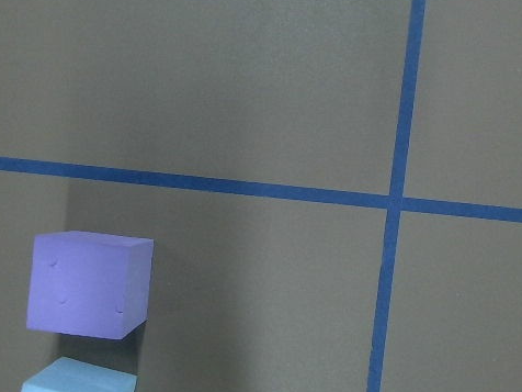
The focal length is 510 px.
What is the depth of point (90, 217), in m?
0.38
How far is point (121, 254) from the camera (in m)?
0.32
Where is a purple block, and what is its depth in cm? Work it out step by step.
Position in the image: (90, 278)
Edges: (31, 278), (148, 290)
Size in the image = √((148 − 31)² + (290 − 278)²) = 118 px
Real size ≈ 7.8 cm
Distance from the camera = focal length × real size ÷ size in the image = 510 × 7.8 ÷ 118 = 33.7 cm
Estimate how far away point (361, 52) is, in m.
0.36
